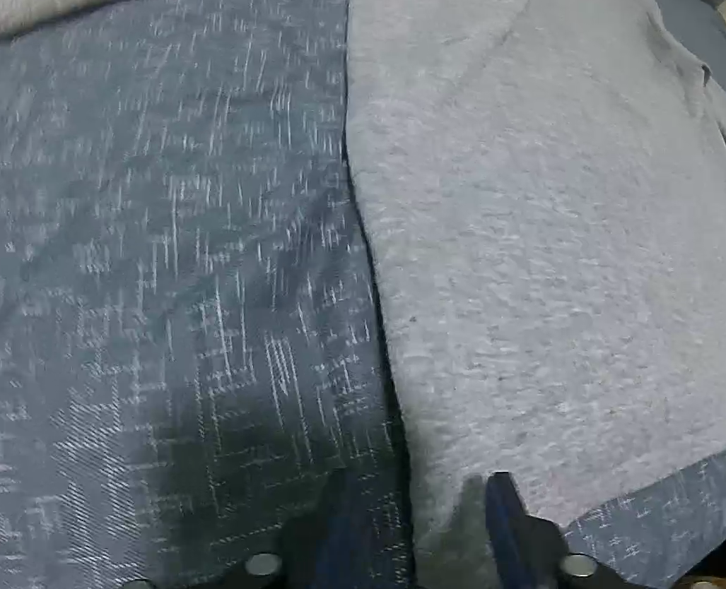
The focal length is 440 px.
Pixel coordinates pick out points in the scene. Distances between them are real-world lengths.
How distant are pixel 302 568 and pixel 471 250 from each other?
14.9 centimetres

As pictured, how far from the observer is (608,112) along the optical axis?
0.938 feet

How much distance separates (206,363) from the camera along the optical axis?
144mm

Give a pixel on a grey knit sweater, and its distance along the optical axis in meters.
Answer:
(560, 222), 0.212 meters

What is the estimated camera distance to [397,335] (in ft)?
0.528

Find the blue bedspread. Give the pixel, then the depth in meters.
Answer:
[100,308], 0.138 meters

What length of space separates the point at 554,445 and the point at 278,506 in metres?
0.109

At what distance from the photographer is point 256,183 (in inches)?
7.06

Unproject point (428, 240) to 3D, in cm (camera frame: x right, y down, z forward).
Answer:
(2.7, -2.3, 18.3)

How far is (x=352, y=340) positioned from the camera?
166 millimetres

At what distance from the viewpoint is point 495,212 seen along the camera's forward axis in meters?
0.200

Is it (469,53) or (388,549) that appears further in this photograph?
(469,53)

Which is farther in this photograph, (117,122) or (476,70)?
(476,70)

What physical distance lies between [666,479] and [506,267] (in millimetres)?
152

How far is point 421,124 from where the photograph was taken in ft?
0.691

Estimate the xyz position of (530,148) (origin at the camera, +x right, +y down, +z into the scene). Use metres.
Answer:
(0.094, -0.088, 0.231)

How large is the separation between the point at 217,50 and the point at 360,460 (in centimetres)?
21.3

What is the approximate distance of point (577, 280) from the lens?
0.651 feet

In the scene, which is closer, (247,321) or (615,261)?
(247,321)
